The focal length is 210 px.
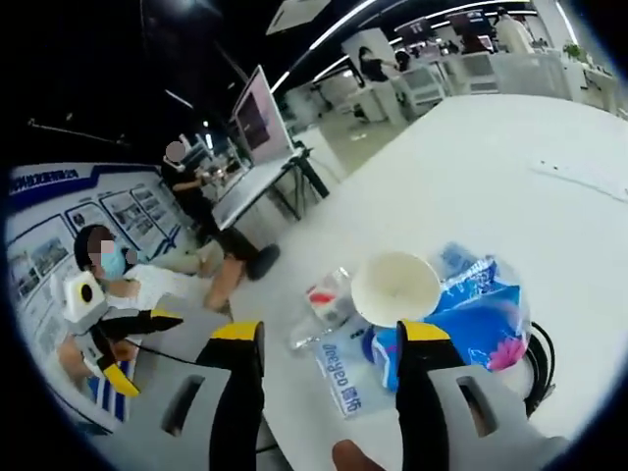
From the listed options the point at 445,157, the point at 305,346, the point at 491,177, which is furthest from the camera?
the point at 445,157

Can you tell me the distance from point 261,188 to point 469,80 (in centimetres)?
260.3

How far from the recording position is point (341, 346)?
21.5 cm

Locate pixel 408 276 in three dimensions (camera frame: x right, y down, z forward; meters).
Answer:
(0.066, 0.038, 0.154)

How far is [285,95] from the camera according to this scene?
167.52 inches

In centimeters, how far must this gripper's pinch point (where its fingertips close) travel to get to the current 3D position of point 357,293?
4.1

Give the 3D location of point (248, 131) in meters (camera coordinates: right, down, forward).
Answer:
(-0.259, -0.322, 0.606)

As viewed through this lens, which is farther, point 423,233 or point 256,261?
point 256,261

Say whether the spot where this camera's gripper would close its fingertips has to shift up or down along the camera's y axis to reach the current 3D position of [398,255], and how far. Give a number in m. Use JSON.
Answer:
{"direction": "up", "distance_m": 0.034}

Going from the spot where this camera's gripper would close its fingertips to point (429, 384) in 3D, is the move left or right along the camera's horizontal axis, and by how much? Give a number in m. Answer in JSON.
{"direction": "right", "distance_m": 0.023}

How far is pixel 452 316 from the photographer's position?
0.451ft

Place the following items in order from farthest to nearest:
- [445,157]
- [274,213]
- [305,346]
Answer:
1. [274,213]
2. [445,157]
3. [305,346]

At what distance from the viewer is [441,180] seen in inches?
14.06

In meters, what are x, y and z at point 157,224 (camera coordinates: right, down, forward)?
(-2.894, -0.074, 2.689)

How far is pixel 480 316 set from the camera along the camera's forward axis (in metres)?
0.123

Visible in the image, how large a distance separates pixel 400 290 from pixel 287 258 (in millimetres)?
320

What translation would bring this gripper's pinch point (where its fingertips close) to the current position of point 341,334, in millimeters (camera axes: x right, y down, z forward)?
(7, 72, 101)

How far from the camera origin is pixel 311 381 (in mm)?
207

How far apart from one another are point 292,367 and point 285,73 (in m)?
5.514

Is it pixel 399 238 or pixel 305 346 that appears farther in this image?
pixel 399 238

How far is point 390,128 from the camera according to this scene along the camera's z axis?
3.260m

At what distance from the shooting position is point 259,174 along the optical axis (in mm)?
552

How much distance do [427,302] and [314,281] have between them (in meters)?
0.225

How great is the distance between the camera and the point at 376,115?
3.758 meters

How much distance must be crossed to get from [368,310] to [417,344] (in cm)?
8.5

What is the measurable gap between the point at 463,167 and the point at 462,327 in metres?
0.342

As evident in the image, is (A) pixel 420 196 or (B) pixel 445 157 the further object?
(B) pixel 445 157
